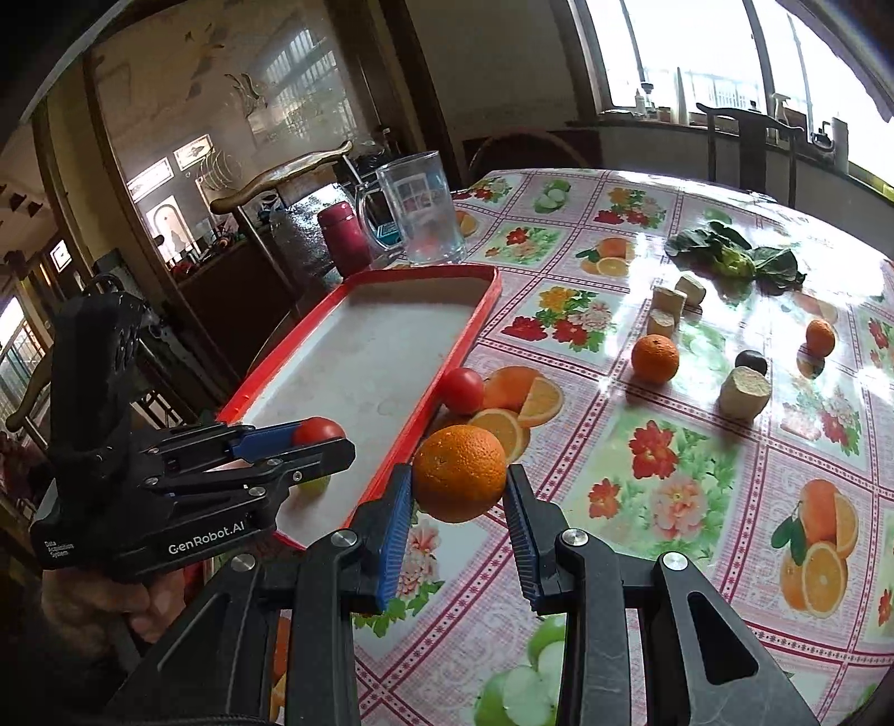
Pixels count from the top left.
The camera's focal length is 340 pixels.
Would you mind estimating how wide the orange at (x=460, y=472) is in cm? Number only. 3.1
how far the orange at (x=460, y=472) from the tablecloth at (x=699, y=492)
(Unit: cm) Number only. 15.2
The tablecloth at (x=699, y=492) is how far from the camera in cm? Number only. 15.6
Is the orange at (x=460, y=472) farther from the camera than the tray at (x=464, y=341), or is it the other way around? tray
